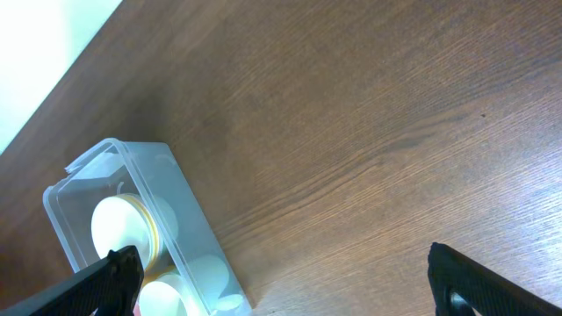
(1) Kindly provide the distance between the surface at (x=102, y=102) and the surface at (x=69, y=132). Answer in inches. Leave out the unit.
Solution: 4.3
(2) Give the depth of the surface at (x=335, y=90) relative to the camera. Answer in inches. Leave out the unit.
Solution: 13.5
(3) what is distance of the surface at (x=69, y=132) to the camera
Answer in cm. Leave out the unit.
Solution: 53.5
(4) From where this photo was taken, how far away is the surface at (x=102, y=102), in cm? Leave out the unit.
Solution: 49.4
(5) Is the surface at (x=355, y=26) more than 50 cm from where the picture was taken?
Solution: Nope.
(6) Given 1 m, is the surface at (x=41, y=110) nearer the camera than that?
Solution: Yep.
